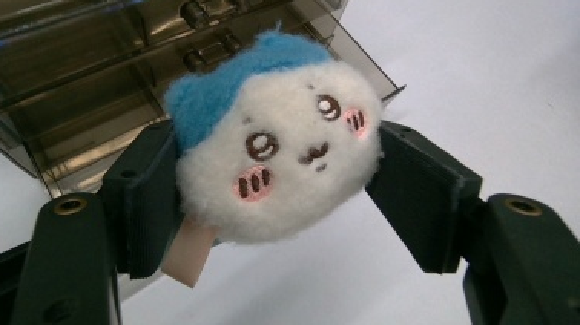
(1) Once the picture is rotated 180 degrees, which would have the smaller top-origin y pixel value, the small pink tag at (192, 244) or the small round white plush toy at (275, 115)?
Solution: the small pink tag
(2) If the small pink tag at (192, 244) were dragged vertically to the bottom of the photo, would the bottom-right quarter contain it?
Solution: no
